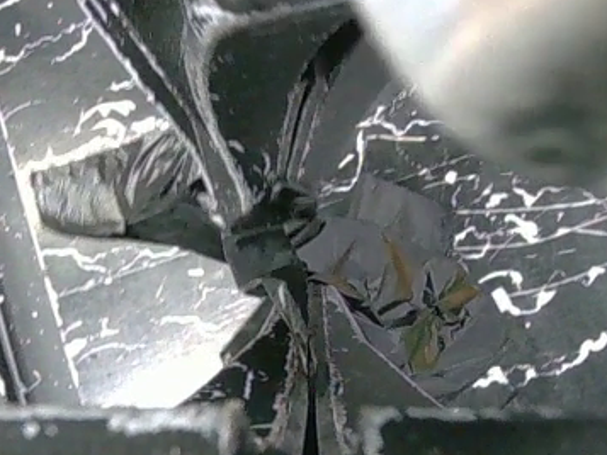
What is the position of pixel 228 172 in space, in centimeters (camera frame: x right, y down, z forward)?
(-1.3, -1.0, 12.1)

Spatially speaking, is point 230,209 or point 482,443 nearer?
point 482,443

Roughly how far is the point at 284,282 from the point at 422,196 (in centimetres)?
28.1

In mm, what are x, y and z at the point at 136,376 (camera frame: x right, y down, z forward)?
(-100, 90, 407)

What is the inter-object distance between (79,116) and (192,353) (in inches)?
6.61

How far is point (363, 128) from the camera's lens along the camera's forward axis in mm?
413

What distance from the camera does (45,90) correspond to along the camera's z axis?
1.417 feet

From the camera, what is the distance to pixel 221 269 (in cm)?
41.1

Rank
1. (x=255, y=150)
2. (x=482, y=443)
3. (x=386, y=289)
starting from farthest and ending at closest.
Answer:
(x=386, y=289) → (x=255, y=150) → (x=482, y=443)

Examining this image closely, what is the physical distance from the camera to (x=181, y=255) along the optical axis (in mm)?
414

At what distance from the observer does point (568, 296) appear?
1.291 feet

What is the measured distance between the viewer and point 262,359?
9.8 centimetres

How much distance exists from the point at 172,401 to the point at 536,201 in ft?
0.822

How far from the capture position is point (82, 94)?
43.0cm

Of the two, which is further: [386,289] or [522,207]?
[522,207]

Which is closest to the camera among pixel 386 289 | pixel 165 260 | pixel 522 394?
pixel 386 289

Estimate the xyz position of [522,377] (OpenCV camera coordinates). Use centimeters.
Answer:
(12.9, 8.9, 39.0)

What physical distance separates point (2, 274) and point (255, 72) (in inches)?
15.12

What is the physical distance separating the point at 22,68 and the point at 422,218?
0.902ft

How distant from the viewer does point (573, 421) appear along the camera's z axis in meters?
0.035

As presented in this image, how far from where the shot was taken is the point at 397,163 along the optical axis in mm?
409

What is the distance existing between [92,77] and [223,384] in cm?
38.1

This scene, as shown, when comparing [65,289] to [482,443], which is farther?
[65,289]
